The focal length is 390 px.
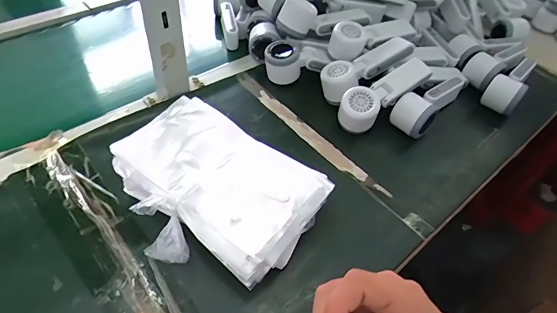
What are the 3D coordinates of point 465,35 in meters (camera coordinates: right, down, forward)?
(0.362, -0.235, 0.747)

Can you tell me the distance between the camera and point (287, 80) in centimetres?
67.2

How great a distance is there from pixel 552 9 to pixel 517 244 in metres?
0.70

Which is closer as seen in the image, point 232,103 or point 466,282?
point 232,103

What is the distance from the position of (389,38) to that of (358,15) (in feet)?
0.24

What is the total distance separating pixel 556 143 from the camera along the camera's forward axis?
1036 mm

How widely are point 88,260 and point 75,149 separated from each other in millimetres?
162

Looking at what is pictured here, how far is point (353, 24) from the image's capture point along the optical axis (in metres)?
0.64

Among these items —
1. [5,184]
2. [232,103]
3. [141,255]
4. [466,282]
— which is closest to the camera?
[141,255]

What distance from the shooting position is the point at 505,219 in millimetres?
1306

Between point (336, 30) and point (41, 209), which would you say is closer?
point (41, 209)

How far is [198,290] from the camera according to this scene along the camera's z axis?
1.391ft

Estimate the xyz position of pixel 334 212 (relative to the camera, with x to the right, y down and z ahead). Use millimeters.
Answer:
(79, 79, 544)

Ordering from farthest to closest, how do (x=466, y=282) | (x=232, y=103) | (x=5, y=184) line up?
1. (x=466, y=282)
2. (x=232, y=103)
3. (x=5, y=184)

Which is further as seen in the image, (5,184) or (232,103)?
(232,103)

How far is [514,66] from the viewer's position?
746 mm

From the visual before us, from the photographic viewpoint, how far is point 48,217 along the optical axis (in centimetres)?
46.8

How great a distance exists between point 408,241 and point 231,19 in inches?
19.93

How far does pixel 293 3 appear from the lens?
25.97 inches

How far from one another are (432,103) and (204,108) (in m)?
0.35

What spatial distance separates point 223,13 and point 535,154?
0.92 m

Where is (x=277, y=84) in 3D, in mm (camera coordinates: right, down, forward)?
(-2, -127, 677)

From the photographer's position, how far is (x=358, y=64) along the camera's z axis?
0.63 m
